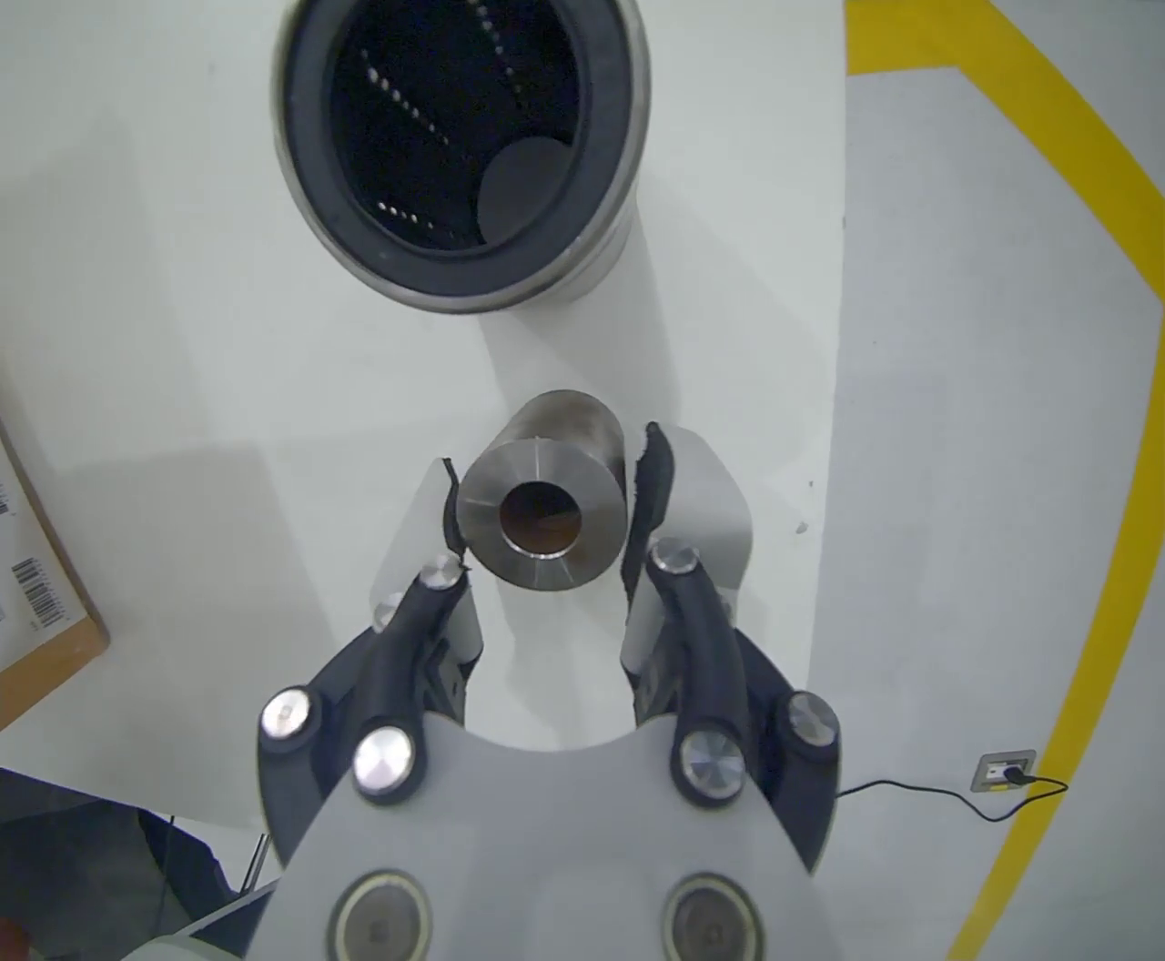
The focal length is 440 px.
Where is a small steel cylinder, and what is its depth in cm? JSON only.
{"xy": [541, 518], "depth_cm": 9.6}
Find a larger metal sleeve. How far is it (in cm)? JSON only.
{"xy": [461, 146], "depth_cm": 9.5}
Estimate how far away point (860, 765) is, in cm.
90.0
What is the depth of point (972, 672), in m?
0.788
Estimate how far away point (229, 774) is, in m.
0.237
